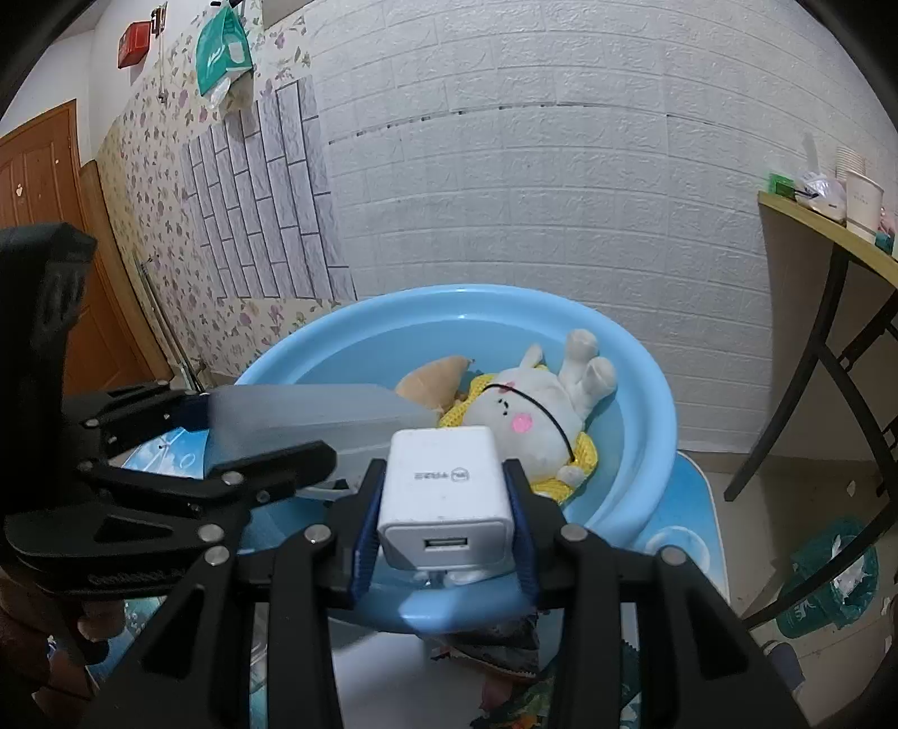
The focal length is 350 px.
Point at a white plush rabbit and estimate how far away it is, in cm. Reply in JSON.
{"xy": [539, 415], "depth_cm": 19.1}
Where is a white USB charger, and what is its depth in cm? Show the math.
Location: (444, 494)
Opposite edges: (379, 509), (511, 503)
Apparent size = sqrt((511 - 379)^2 + (509 - 503)^2) = 132 px
True size: about 3.7 cm
Depth = focal length * true size / apparent size = 350 * 3.7 / 132 = 9.8 cm
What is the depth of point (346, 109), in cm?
53.4
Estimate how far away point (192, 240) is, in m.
0.91
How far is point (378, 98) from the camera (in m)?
0.51
